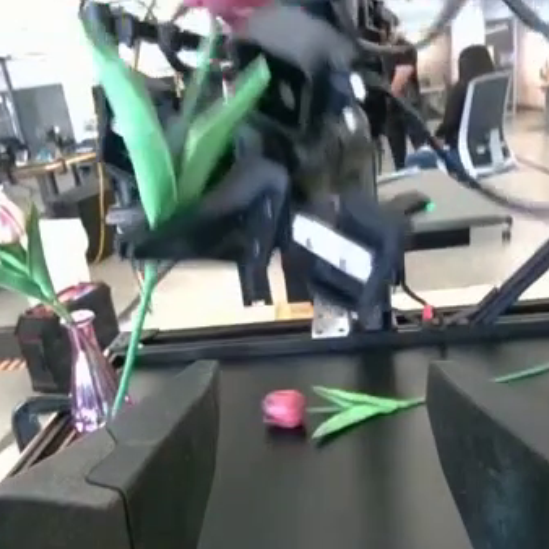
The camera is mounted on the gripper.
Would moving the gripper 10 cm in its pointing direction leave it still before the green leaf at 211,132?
yes

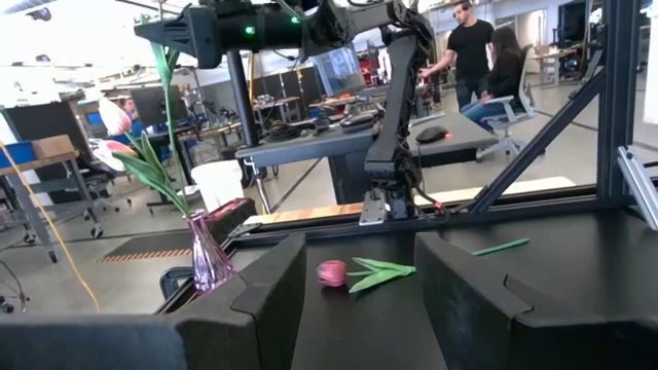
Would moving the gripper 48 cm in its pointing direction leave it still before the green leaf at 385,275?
no

